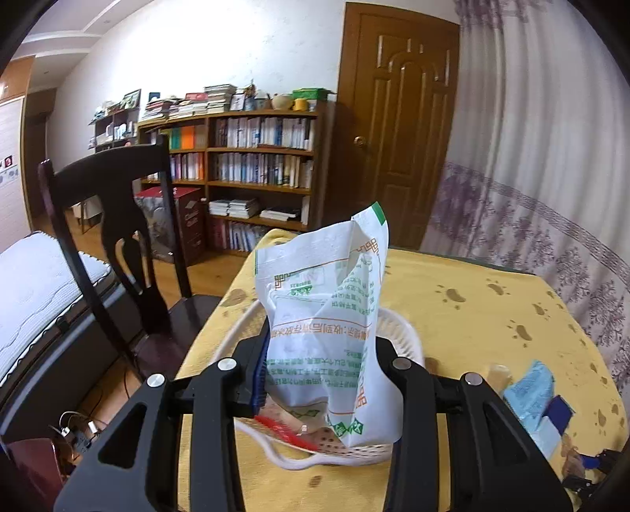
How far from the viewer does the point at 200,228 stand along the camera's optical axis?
5.604 ft

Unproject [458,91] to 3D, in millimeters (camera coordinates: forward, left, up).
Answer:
(1004, -889, 1013)

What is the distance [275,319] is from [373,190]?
1.686 metres

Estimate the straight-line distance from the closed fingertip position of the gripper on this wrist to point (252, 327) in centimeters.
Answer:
10.6

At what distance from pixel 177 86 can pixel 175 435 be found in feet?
7.824

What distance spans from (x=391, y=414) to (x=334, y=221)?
5.862ft

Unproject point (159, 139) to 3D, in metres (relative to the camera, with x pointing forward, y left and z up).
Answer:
(0.525, 0.432, 0.335)

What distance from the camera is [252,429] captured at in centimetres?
12.0

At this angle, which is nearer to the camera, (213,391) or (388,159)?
(213,391)

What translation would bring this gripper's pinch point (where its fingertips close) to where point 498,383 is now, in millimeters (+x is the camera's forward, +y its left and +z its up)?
(90, -251, -134)

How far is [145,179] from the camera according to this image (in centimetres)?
170.5

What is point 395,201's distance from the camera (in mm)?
1642

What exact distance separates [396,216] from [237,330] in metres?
1.681

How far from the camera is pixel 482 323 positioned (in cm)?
32.4

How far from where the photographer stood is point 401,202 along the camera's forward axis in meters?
1.637

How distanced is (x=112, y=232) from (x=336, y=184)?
1.481 meters

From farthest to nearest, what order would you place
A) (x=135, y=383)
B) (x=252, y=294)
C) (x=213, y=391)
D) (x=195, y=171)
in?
(x=195, y=171), (x=135, y=383), (x=252, y=294), (x=213, y=391)

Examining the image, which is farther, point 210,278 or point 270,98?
point 210,278

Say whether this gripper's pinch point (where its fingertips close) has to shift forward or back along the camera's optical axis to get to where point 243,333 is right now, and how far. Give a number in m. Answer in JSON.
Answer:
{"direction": "forward", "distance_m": 0.071}

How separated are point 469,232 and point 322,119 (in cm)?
111.9

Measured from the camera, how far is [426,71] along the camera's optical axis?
1152 millimetres

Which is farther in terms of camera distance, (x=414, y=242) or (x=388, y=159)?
(x=414, y=242)

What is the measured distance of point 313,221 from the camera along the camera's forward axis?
170.7 centimetres

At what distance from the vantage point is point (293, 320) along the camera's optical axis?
0.093 m

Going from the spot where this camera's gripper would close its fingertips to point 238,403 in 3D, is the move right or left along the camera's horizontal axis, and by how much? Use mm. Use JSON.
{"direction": "left", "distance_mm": 24}

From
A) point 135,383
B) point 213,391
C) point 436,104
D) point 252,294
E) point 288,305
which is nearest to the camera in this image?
point 213,391

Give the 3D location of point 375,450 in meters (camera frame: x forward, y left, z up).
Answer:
(0.121, -0.042, -0.130)
